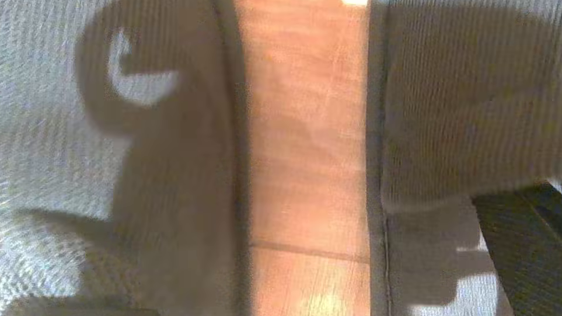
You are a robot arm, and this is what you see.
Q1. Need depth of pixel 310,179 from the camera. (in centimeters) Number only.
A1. 14.2

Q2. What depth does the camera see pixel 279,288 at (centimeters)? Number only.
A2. 15.0

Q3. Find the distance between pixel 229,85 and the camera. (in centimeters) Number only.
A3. 12.6

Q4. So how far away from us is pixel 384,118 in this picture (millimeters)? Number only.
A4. 134

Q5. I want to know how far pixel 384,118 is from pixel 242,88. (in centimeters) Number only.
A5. 5.2

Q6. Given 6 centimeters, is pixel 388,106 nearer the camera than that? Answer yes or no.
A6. no

